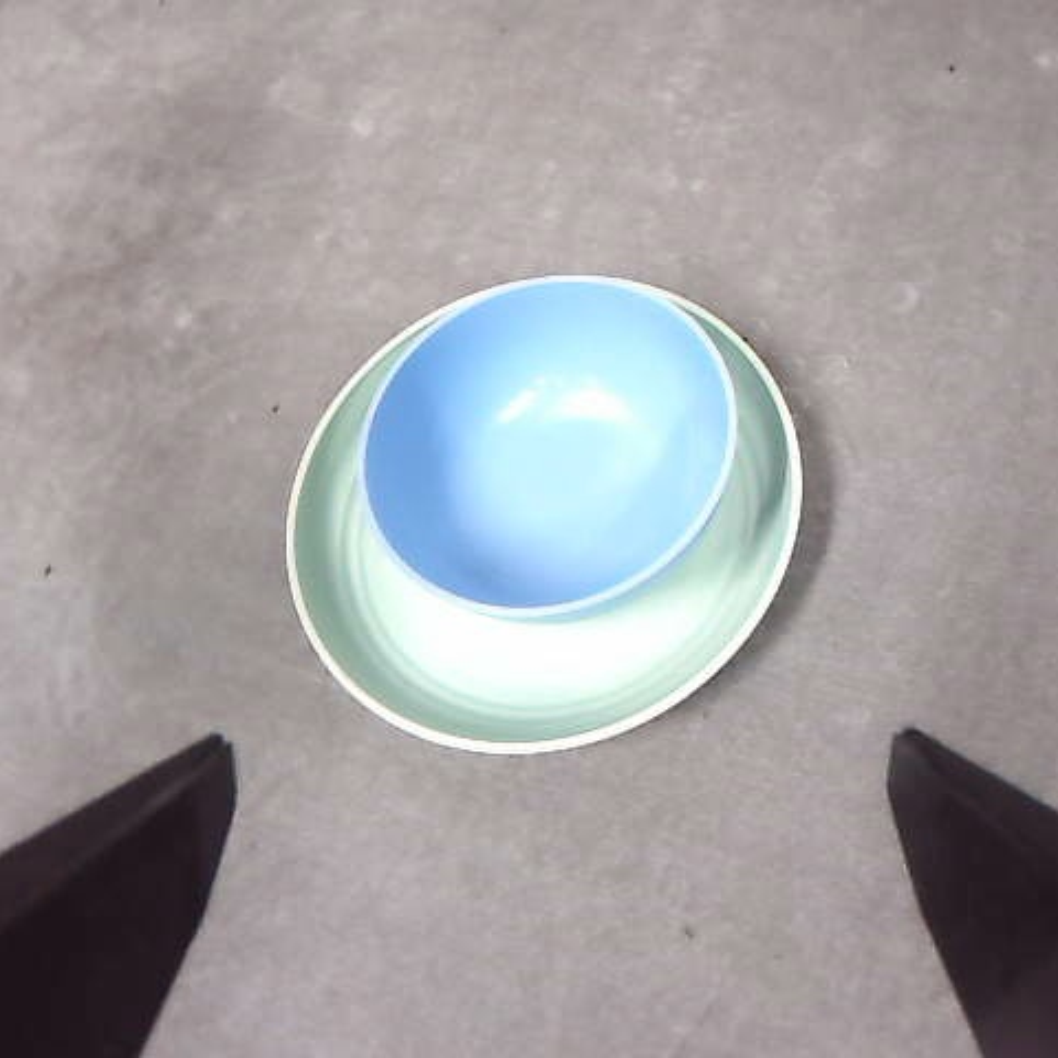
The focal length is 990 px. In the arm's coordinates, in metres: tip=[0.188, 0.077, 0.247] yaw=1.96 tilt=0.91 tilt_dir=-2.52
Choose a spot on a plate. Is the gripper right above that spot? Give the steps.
Plate: at (556, 649)
Where the gripper would land: (757, 959)
Error right in the picture: about -0.064 m
Error up in the picture: about 0.105 m
Picture right, in the arm's axes = (cos(yaw), sin(yaw)) = (cos(1.96), sin(1.96)) = (-0.379, 0.925)
Picture up, in the arm's axes = (-sin(yaw), cos(yaw)) = (-0.925, -0.379)
Move = error right * picture right + error up * picture up = -0.064 * (-0.379, 0.925) + 0.105 * (-0.925, -0.379) = (-0.073, -0.099) m
Goal = tip + move = (0.188, 0.077) + (-0.073, -0.099) = (0.115, -0.022) m
Length of the move = sqrt((-0.073)^2 + (-0.099)^2) = 0.123 m
Lined up (within 0.02 m)? 0.123 >= 0.02, so no
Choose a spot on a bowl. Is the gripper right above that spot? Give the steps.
Bowl: at (552, 446)
Where the gripper would land: (757, 959)
Error right in the picture: about -0.065 m
Error up in the picture: about 0.194 m
Picture right, in the arm's axes = (cos(yaw), sin(yaw)) = (cos(1.96), sin(1.96)) = (-0.379, 0.925)
Picture up, in the arm's axes = (-sin(yaw), cos(yaw)) = (-0.925, -0.379)
Move = error right * picture right + error up * picture up = -0.065 * (-0.379, 0.925) + 0.194 * (-0.925, -0.379) = (-0.155, -0.134) m
Goal = tip + move = (0.188, 0.077) + (-0.155, -0.134) = (0.033, -0.057) m
Length of the move = sqrt((-0.155)^2 + (-0.134)^2) = 0.205 m
Lined up (within 0.02 m)? 0.205 >= 0.02, so no
